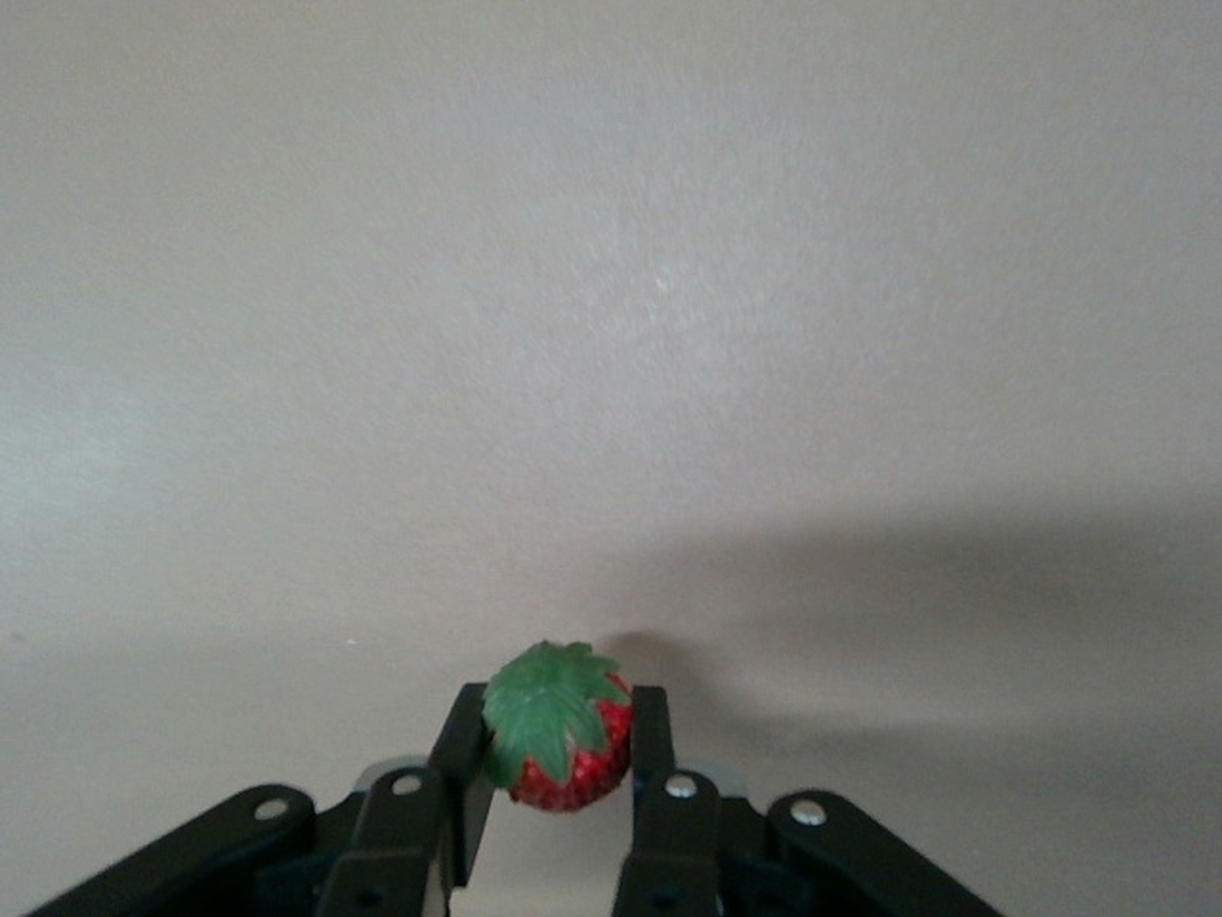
To fit around the small red strawberry at (560,749), the fingers should spread 0.028 m.
In camera coordinates, the small red strawberry at (560,749) has a depth of 0.135 m.
